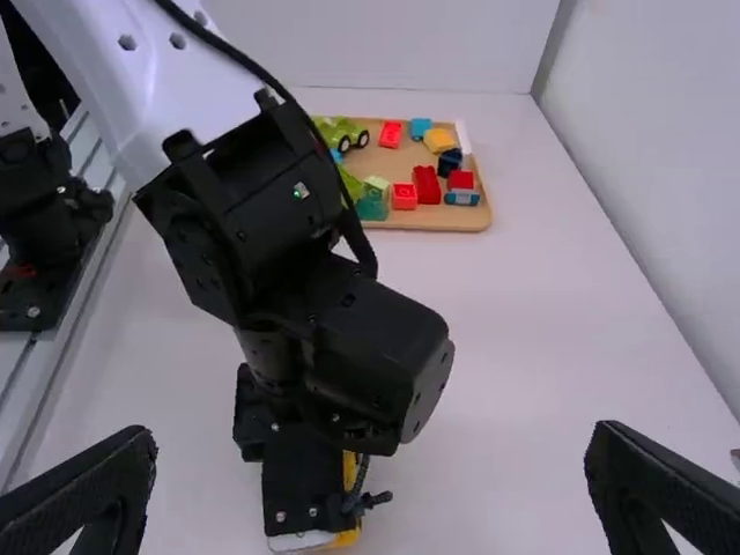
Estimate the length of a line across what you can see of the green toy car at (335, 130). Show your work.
Physical size ≈ 8.9 cm
Edge pixels: (314, 118), (363, 147)
Size in pixels = √((363 − 314)² + (147 − 118)²) = 57 px
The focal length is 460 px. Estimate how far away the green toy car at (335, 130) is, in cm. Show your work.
Depth = focal length × physical size ÷ size in pixels = 460 × 8.9 ÷ 57 = 71.8 cm
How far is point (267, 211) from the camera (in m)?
0.19
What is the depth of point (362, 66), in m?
0.84
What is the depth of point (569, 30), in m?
0.81
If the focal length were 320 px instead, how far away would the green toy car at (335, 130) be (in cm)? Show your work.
Depth = focal length × physical size ÷ size in pixels = 320 × 8.9 ÷ 57 = 50.0 cm
